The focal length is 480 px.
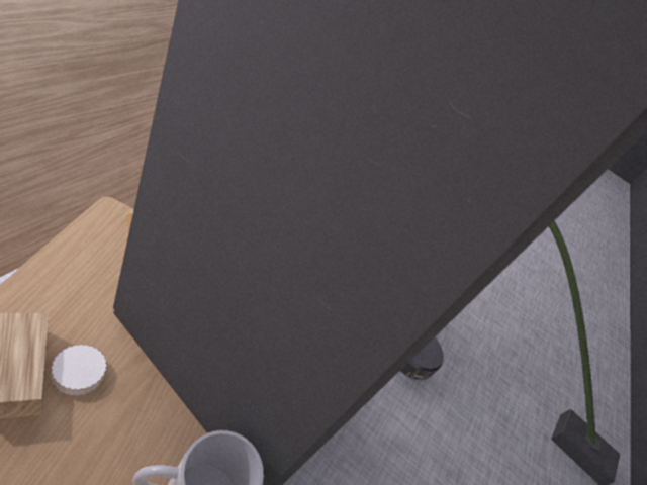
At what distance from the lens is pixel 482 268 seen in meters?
0.277

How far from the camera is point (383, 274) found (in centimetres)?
32.3

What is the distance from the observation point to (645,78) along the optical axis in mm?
202

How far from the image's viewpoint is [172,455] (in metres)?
0.534

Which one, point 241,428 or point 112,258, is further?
point 112,258

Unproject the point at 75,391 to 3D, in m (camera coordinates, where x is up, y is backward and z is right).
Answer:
(-0.164, -0.530, -0.273)

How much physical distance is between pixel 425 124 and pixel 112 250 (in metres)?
0.551

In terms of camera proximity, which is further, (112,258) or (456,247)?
(112,258)

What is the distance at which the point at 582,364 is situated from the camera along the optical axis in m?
0.752

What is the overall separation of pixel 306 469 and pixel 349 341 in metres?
0.301

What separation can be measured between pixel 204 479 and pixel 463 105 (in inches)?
18.71

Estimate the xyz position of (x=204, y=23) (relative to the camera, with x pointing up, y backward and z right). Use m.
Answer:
(0.159, -0.349, -0.086)

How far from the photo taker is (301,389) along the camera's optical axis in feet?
1.386

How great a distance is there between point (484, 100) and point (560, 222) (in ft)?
4.123

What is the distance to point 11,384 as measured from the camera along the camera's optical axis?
0.481 metres

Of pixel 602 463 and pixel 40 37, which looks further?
pixel 40 37

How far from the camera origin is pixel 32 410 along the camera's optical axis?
0.496 m

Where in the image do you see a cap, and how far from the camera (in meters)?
(78, 370), 0.539 meters
